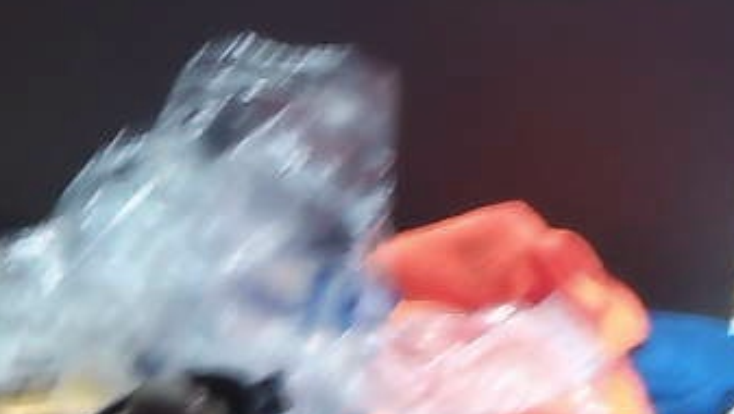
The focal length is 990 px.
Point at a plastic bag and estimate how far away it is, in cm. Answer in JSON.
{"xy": [197, 245], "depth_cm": 55.0}
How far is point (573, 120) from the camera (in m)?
0.735
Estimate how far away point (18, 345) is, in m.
0.636
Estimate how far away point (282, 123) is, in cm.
58.2
